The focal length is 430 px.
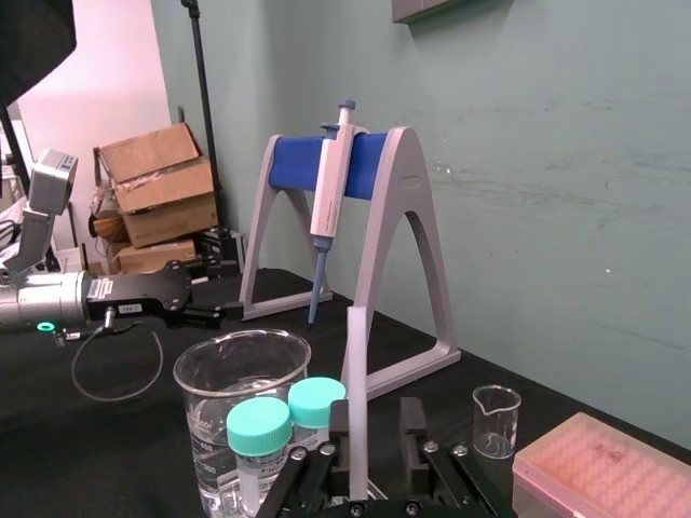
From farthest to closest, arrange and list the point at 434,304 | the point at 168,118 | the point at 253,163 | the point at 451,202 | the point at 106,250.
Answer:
1. the point at 168,118
2. the point at 106,250
3. the point at 253,163
4. the point at 451,202
5. the point at 434,304

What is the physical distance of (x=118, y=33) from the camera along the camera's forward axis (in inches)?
90.13

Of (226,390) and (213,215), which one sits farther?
(213,215)

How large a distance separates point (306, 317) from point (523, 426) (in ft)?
1.173

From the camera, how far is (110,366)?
1.767 ft

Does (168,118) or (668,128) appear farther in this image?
(168,118)

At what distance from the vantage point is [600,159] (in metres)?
0.606

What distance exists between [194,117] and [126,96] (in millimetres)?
577

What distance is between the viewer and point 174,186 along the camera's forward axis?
1754 millimetres

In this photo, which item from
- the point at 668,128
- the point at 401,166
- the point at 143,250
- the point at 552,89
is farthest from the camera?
the point at 143,250

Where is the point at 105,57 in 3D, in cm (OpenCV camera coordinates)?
(-132.2, -112.7, 227.6)

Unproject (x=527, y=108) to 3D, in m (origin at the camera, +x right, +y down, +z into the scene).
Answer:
(0.286, -0.254, 0.682)

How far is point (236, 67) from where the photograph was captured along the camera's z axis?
154.6cm

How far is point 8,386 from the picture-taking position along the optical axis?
50.1 cm

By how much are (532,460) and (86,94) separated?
272.0cm

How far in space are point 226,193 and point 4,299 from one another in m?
1.577

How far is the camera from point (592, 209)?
0.631 meters

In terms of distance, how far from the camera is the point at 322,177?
450mm

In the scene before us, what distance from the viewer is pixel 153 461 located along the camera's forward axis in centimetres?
37.2

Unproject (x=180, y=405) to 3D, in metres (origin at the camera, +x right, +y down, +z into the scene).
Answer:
(-0.180, 0.148, 0.450)

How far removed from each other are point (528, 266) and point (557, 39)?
0.354 meters

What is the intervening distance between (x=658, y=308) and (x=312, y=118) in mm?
942

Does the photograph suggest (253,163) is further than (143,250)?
No
